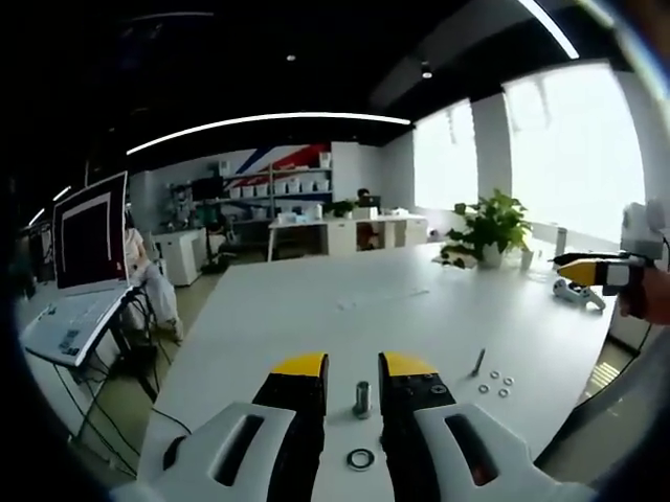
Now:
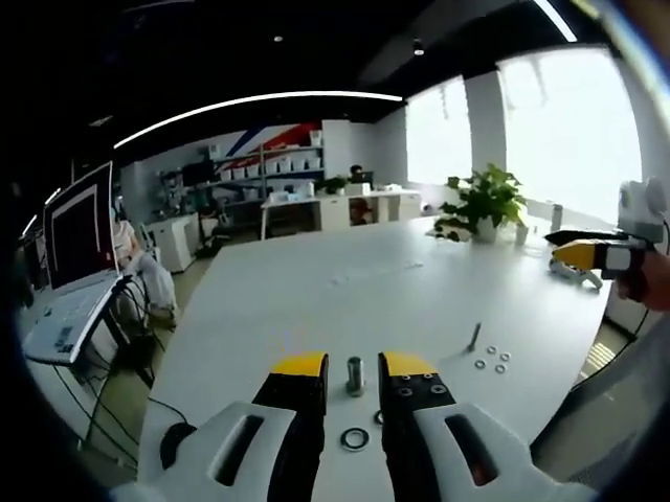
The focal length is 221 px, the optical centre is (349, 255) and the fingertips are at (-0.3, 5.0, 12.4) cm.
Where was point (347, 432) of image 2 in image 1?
[353, 452]
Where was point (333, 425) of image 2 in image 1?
[339, 444]
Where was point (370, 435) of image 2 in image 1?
[376, 455]
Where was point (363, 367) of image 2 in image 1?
[370, 391]
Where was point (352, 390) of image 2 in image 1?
[359, 413]
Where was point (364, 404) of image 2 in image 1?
[371, 426]
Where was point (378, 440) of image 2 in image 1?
[383, 460]
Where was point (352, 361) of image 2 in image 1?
[360, 385]
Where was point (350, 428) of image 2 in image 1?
[356, 448]
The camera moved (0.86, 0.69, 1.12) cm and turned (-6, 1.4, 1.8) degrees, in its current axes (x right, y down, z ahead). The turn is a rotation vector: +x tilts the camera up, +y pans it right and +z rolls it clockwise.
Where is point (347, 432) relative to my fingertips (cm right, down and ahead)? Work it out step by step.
Same point in image 1: (353, 452)
Lens distortion: too large to triangulate
Estimated depth ≈ 21.2 cm
Right of the camera ≈ -0.3 cm
Down from the camera ≈ 22.3 cm
Offset = (right, down, depth) - fingertips = (-0.3, 22.3, 21.2) - (-0.3, 5.0, 12.4) = (0.0, 17.3, 8.8) cm
Between the fingers? no
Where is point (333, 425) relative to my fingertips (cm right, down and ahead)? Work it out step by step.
Same point in image 1: (339, 444)
Lens distortion: too large to triangulate
Estimated depth ≈ 22.2 cm
Right of the camera ≈ -2.1 cm
Down from the camera ≈ 21.8 cm
Offset = (right, down, depth) - fingertips = (-2.1, 21.8, 22.2) - (-0.3, 5.0, 12.4) = (-1.8, 16.8, 9.8) cm
Between the fingers? no
